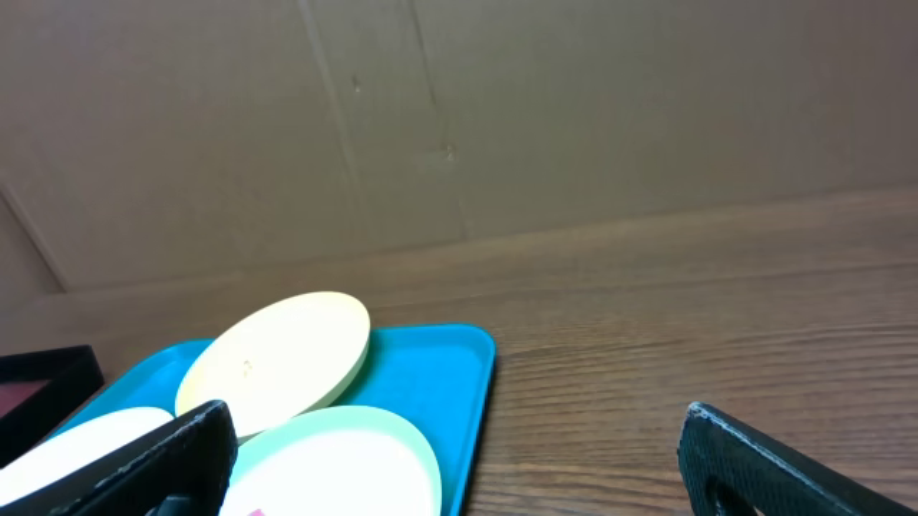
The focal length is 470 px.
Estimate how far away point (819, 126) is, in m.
0.50
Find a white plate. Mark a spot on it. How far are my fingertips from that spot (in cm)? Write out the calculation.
Where the fingertips would meet: pixel (453, 427), depth ≈ 9.5 cm
White plate: pixel (278, 366), depth ≈ 46.0 cm
Ahead = object depth - fingertip depth = 46.0 - 9.5 = 36.5 cm
Right of the fingertips ≈ -17.4 cm
Down from the fingertips ≈ 7.4 cm
Distance = √(ahead² + right² + down²) = √(36.5² + (-17.4)² + 7.4²) = 41.1 cm
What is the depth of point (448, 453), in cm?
32.1
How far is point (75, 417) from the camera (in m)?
0.45
